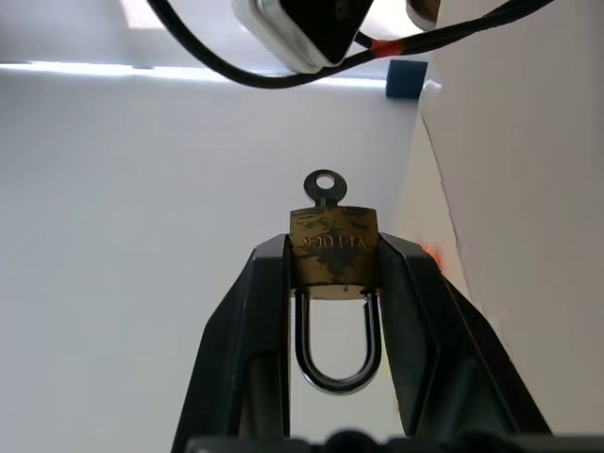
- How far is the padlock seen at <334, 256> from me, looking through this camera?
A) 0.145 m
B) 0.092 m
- B
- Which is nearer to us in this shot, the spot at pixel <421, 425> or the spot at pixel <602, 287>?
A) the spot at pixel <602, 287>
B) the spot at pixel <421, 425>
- B
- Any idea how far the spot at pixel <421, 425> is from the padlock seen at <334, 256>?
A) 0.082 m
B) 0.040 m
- B
